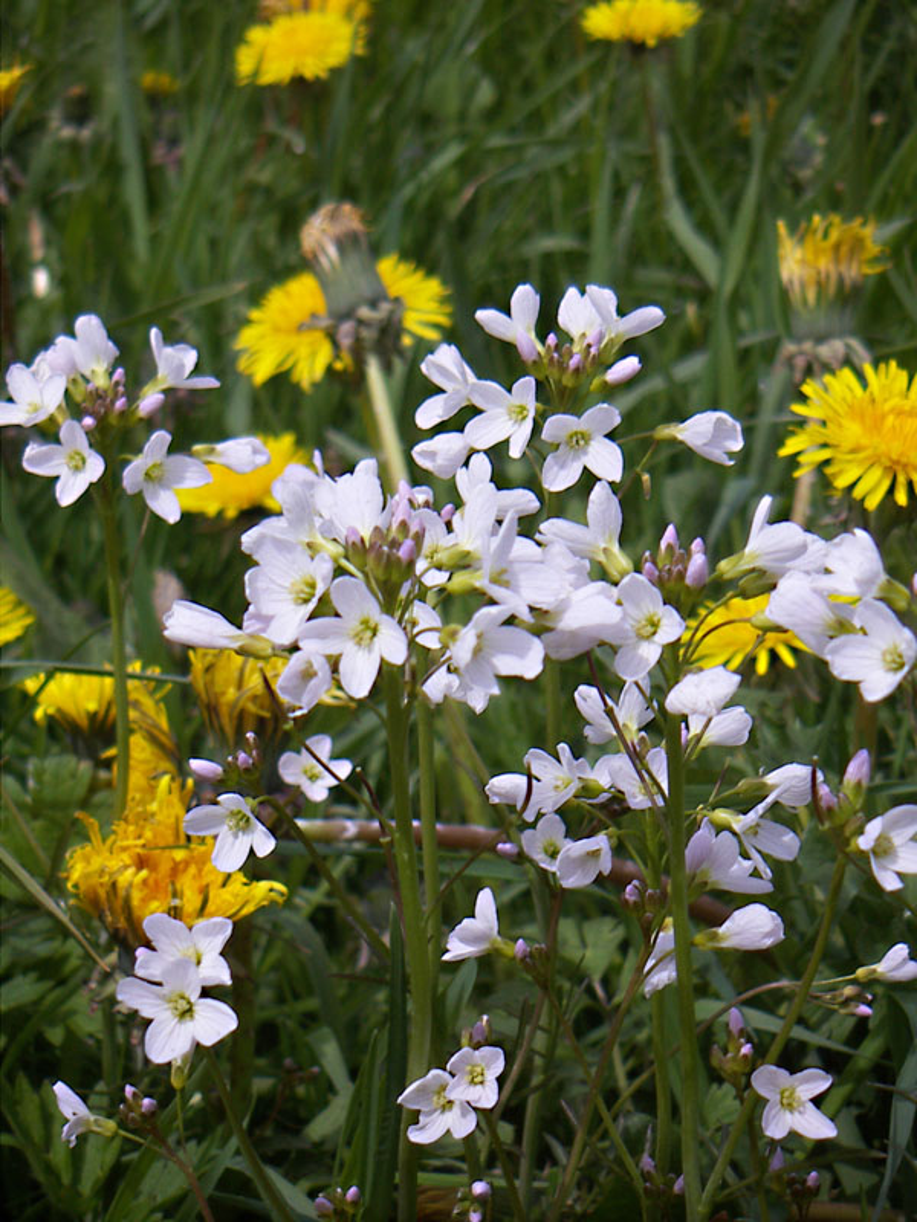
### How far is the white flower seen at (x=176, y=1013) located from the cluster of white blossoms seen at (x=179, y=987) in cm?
0.4 cm

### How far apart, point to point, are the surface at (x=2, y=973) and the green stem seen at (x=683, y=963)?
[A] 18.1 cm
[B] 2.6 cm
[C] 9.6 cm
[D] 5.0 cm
[A] 18.1 cm

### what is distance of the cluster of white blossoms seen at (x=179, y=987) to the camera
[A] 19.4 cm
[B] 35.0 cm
[B] 35.0 cm

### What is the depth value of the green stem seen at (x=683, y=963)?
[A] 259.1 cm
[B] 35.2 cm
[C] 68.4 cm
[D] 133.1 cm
[B] 35.2 cm

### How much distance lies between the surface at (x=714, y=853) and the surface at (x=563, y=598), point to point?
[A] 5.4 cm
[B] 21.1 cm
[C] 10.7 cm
[A] 5.4 cm

